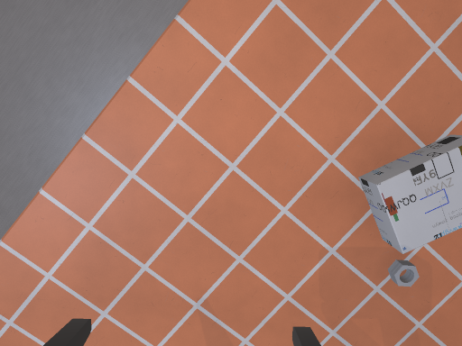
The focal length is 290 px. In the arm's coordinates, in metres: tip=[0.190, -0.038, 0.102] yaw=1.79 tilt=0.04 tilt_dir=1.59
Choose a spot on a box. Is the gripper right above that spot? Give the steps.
Box: pixel (418, 195)
Spot straight below the gripper: (206, 213)
Gap right in the picture ≈ 0.156 m
Gap up in the picture ≈ 0.028 m
Picture right, in the arm's axes = (cos(yaw), sin(yaw)) = (cos(1.79), sin(1.79)) = (-0.217, 0.976)
Picture up, in the arm's axes = (-sin(yaw), cos(yaw)) = (-0.976, -0.217)
Move = gap right × picture right + gap up × picture up = 0.156 × (-0.217, 0.976) + 0.028 × (-0.976, -0.217) = (-0.061, 0.146) m
Target = tip + move = (0.190, -0.038) + (-0.061, 0.146) = (0.129, 0.108) m
Length of the move = √((-0.061)² + 0.146²) = 0.158 m
Lined up (within 0.02 m)? 0.158 ≥ 0.02, so no
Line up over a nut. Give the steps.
Nut: pixel (408, 275)
Spot straight below the gripper: (206, 213)
Gap right in the picture ≈ 0.178 m
Gap up in the picture ≈ -0.051 m
Picture right, in the arm's axes = (cos(yaw), sin(yaw)) = (cos(1.79), sin(1.79)) = (-0.217, 0.976)
Picture up, in the arm's axes = (-sin(yaw), cos(yaw)) = (-0.976, -0.217)
Move = gap right × picture right + gap up × picture up = 0.178 × (-0.217, 0.976) + (-0.051) × (-0.976, -0.217) = (0.011, 0.185) m
Target = tip + move = (0.190, -0.038) + (0.011, 0.185) = (0.201, 0.147) m
Length of the move = √(0.011² + 0.185²) = 0.185 m
Lined up to begin with (within 0.02 m)? 0.185 ≥ 0.02, so no
